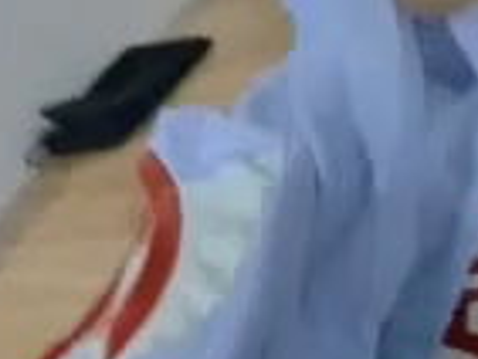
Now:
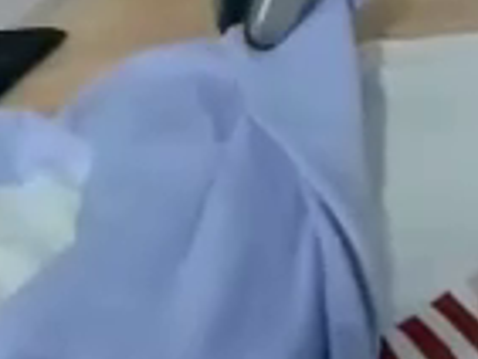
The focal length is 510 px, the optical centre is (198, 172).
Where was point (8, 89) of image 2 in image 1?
[169, 95]
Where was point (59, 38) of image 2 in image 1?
[205, 46]
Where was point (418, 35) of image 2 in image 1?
out of view
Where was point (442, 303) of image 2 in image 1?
out of view
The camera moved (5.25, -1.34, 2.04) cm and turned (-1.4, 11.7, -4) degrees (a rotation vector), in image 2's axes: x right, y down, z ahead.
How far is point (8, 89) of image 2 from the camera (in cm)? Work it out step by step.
Same point in image 1: (169, 95)
Lens distortion: too large to triangulate
Depth by eye ≈ 45.4 cm
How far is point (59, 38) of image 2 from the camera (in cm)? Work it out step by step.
Same point in image 1: (205, 46)
Lens distortion: too large to triangulate
Depth by eye ≈ 51.0 cm
